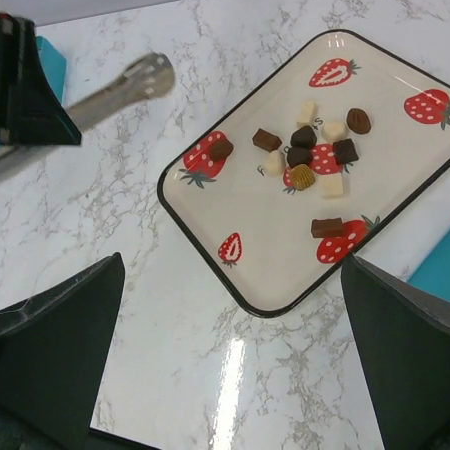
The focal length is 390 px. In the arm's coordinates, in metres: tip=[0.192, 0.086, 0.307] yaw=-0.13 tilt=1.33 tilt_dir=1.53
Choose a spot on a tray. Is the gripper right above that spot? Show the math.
Tray: at (247, 222)
Spot straight below the gripper: (330, 347)
Offset right in the picture ≈ -0.085 m
Offset up in the picture ≈ 0.152 m
Picture right, in the arm's axes = (cos(yaw), sin(yaw)) = (cos(-0.13), sin(-0.13)) = (0.992, -0.130)
Picture up, in the arm's axes = (-sin(yaw), cos(yaw)) = (0.130, 0.992)
Move = offset right × picture right + offset up × picture up = -0.085 × (0.992, -0.130) + 0.152 × (0.130, 0.992) = (-0.065, 0.162) m
New position = tip + move = (0.192, 0.086) + (-0.065, 0.162) = (0.127, 0.248) m
Length of the move = √((-0.065)² + 0.162²) = 0.175 m
Lined up (within 0.02 m)? 0.175 ≥ 0.02, so no
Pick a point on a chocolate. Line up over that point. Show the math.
Chocolate: at (269, 142)
Spot straight below the gripper: (330, 347)
Offset right in the picture ≈ -0.048 m
Offset up in the picture ≈ 0.255 m
Picture right, in the arm's axes = (cos(yaw), sin(yaw)) = (cos(-0.13), sin(-0.13)) = (0.992, -0.130)
Picture up, in the arm's axes = (-sin(yaw), cos(yaw)) = (0.130, 0.992)
Move = offset right × picture right + offset up × picture up = -0.048 × (0.992, -0.130) + 0.255 × (0.130, 0.992) = (-0.014, 0.259) m
New position = tip + move = (0.192, 0.086) + (-0.014, 0.259) = (0.178, 0.345) m
Length of the move = √((-0.014)² + 0.259²) = 0.259 m
Lined up before the move (within 0.02 m)? 0.259 ≥ 0.02, so no
